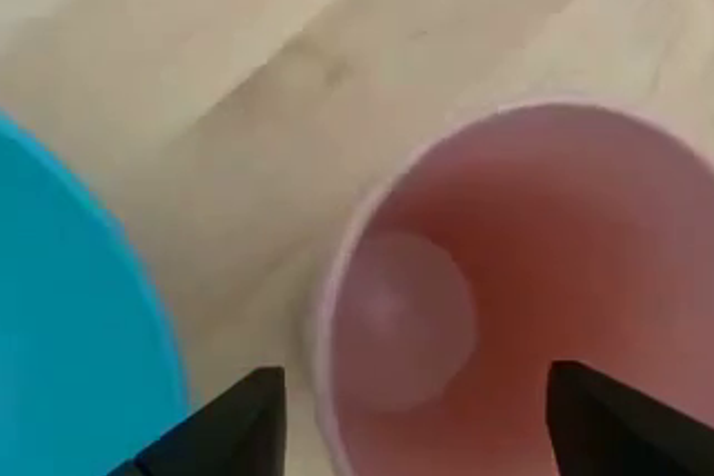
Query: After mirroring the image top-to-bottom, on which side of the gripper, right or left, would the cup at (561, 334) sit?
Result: right
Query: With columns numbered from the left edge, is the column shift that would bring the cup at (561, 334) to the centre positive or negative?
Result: negative
